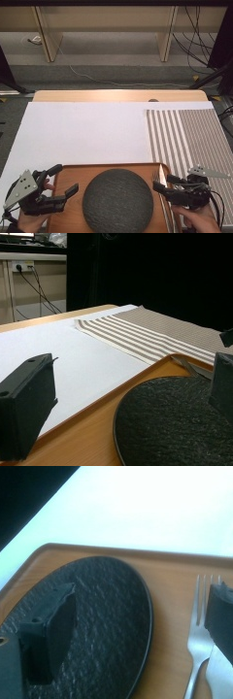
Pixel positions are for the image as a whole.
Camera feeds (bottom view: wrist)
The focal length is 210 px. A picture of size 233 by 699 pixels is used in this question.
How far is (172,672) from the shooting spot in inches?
6.28

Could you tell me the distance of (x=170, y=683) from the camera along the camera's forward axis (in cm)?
15.6

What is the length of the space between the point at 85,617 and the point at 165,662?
0.10 metres

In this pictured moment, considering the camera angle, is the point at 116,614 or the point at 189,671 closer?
the point at 189,671

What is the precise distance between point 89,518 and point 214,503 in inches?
8.57

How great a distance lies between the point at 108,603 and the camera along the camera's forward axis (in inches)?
8.48

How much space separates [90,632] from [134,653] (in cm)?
6.0

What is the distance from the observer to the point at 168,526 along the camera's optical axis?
271mm

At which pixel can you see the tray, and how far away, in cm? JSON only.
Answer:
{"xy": [169, 570], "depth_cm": 22.1}

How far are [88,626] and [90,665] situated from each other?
0.04 m

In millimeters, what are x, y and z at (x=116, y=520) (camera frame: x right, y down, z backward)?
(1, -100, -341)

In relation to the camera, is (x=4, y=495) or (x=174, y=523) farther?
(x=4, y=495)

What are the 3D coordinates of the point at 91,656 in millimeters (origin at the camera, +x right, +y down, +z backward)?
(-22, 67, -192)

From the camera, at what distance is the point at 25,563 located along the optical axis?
0.38 meters

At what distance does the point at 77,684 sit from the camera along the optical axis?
0.598 feet

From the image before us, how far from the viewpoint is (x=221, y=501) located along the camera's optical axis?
0.25 meters

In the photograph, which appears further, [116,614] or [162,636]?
[116,614]

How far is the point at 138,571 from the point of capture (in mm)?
243
